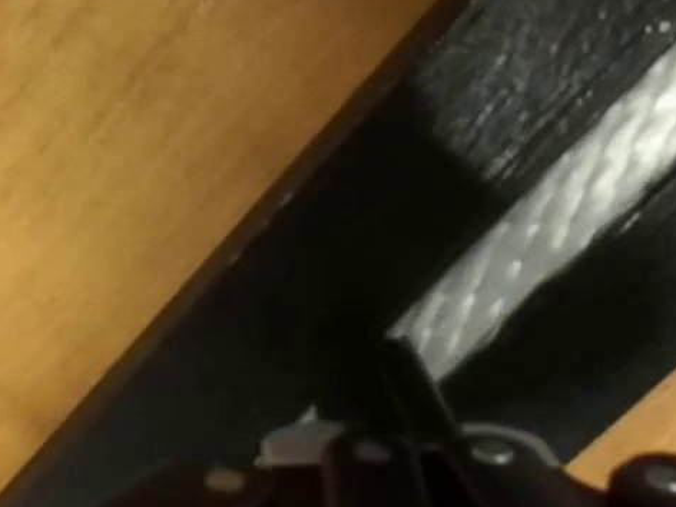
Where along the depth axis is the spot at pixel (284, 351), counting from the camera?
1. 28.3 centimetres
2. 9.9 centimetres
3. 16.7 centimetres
3. 16.7 centimetres
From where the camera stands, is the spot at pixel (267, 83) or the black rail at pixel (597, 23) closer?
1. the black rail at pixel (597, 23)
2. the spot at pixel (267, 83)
1. the black rail at pixel (597, 23)
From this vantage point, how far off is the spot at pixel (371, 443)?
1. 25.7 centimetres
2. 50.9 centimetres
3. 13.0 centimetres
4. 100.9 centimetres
3. 13.0 centimetres
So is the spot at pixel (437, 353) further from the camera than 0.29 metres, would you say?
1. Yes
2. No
2. No
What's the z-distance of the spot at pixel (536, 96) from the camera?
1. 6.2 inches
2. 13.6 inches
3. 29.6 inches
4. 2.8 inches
1. 6.2 inches
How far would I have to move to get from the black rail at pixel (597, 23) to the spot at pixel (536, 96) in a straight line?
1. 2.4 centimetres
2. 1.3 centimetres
2. 1.3 centimetres
